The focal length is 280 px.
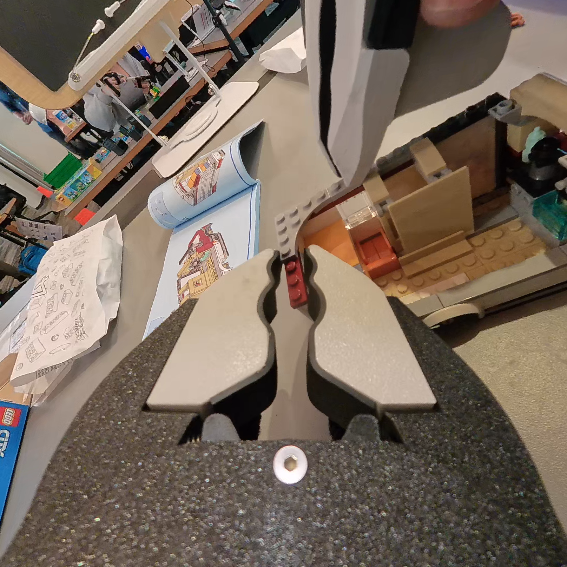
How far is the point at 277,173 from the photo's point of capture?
29.8cm

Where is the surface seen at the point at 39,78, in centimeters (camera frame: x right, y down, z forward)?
(-36.2, -30.7, 42.1)

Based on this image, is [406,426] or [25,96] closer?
[406,426]

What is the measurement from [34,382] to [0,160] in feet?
21.268

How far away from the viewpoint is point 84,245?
0.381 metres

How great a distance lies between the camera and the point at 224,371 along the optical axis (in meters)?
0.072

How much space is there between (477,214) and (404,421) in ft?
0.408

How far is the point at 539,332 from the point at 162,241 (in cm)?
36.7

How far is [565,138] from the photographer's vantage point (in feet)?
0.325

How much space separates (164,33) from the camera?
1433mm

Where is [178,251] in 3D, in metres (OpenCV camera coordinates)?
(-0.116, -0.038, 0.320)

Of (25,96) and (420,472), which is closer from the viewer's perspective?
(420,472)

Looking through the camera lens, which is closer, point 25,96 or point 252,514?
point 252,514

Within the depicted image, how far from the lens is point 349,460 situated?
51 millimetres

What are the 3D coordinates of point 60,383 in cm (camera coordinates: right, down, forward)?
(-24.1, 10.7, 32.1)

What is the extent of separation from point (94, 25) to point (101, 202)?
4.755 feet

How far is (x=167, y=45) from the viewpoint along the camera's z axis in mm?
1473

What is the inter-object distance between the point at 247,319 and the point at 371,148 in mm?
80

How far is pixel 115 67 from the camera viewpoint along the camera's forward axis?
1557 millimetres

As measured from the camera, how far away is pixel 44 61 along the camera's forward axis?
0.415m

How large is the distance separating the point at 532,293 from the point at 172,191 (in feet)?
1.051
